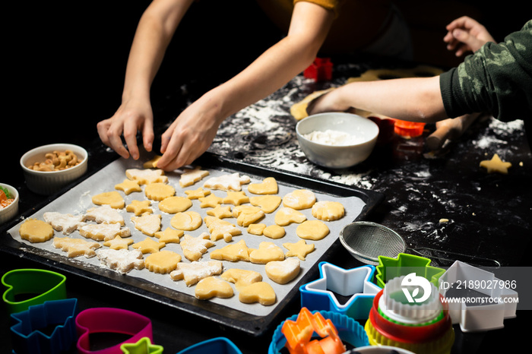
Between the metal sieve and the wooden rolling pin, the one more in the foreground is the metal sieve.
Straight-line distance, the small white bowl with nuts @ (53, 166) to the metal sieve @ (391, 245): 525 mm.
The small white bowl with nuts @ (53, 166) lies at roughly 1173 mm from the camera.
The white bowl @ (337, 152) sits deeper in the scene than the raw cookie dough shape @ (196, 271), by 208 mm.
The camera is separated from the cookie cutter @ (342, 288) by 967 mm.
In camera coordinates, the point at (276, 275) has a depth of 979 mm.
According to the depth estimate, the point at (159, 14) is 1404 mm from the camera.
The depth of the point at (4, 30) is 1348 mm.
